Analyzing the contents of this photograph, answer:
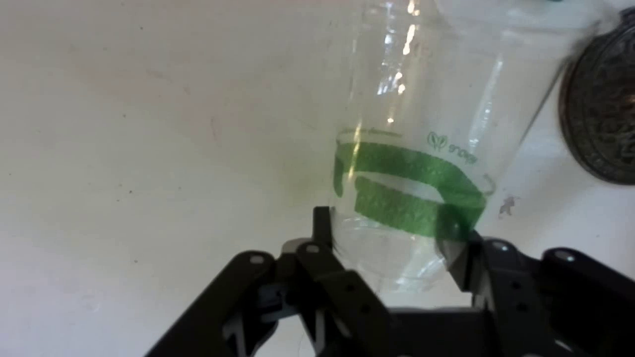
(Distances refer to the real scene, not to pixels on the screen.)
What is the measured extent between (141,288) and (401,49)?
0.585 feet

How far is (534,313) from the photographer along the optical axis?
86mm

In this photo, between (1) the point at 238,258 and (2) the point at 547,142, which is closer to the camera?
(1) the point at 238,258

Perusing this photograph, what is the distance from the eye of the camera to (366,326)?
0.264 feet

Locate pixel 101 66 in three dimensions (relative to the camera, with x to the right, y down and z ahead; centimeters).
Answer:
(-10.0, -5.2, 16.6)

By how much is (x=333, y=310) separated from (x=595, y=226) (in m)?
0.20

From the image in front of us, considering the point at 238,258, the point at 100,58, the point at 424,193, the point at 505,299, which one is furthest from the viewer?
the point at 100,58

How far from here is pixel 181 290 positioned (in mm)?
189

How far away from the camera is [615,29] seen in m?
0.19

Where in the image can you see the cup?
[419, 153]

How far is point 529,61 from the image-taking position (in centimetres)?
18.8

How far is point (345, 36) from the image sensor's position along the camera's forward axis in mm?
175

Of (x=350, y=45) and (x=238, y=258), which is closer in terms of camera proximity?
(x=238, y=258)

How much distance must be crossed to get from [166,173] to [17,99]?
2.82 inches

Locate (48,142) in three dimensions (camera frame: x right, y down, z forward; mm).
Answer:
(-127, -18, 169)

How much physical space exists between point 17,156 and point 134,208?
56 millimetres

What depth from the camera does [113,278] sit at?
184mm

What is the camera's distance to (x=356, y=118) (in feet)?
0.60
